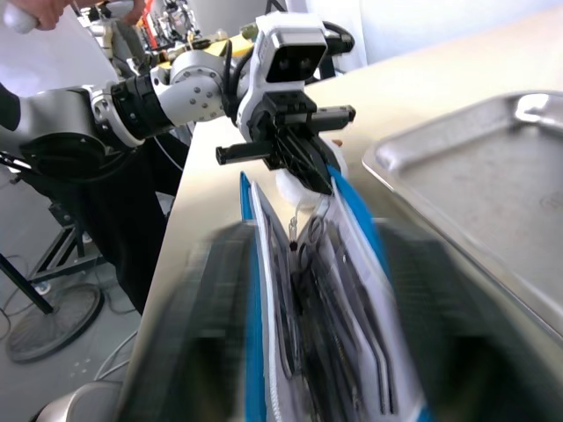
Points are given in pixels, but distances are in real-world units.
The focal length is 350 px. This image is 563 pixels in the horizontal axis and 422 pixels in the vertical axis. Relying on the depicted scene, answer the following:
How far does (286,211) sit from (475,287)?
26.4 cm

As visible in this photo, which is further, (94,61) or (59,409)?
(94,61)

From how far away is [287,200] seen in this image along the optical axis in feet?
1.079

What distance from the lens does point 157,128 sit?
0.352 metres

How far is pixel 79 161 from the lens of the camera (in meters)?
0.336

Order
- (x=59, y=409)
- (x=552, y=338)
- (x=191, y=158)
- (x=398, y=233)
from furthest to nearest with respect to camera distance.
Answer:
(x=191, y=158)
(x=59, y=409)
(x=552, y=338)
(x=398, y=233)

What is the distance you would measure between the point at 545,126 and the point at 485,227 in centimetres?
18.4

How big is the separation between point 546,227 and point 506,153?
0.113 m

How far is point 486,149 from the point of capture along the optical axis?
1.093ft

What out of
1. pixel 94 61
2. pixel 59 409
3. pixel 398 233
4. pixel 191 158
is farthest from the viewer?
pixel 94 61

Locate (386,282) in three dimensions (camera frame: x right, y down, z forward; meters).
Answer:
(0.023, 0.017, 0.073)

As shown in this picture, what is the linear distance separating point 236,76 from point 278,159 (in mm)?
100

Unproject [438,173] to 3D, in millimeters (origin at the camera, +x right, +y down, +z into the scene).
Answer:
(148, -29, 318)

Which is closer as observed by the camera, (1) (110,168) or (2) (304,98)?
(2) (304,98)

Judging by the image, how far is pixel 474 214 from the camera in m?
0.258

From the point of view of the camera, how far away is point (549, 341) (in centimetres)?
16.8

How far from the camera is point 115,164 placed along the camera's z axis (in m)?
0.369

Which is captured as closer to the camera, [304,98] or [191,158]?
[304,98]

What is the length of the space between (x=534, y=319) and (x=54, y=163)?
397 mm

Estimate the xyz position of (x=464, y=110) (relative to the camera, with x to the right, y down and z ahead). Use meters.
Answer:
(0.195, -0.100, 0.360)

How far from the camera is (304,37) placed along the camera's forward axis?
0.241 metres

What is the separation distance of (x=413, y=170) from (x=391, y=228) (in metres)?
0.265

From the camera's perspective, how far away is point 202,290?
68mm
